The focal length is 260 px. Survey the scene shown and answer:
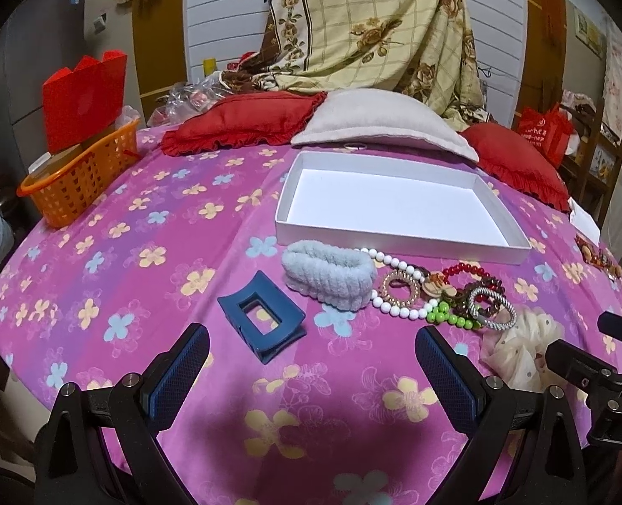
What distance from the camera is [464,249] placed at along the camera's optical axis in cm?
26.0

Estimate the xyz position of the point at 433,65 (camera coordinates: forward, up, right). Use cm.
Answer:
(77.2, 78.9, 50.8)

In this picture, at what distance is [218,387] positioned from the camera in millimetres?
173

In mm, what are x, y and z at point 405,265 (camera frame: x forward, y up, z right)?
(256, -13, 99)

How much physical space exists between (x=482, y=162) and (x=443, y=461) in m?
0.628

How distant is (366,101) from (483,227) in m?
0.386

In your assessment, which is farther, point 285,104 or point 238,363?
point 285,104

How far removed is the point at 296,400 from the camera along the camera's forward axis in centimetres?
17.0

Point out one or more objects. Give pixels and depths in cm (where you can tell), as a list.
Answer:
- cream dotted scrunchie [519, 347]: 15.0 cm
- grey scrunchie [330, 279]: 20.4 cm
- orange basket [80, 172]
- empty white tray [398, 240]: 26.4 cm

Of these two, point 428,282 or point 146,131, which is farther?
point 146,131

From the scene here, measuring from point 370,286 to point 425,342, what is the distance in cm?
10.6

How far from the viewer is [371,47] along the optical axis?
78.4 centimetres

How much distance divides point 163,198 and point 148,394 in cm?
40.7

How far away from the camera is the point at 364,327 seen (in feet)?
0.711

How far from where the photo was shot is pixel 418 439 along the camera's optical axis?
141mm

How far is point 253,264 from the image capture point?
0.271 m

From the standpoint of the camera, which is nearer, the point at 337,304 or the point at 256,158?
the point at 337,304

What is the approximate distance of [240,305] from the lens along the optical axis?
0.210 meters
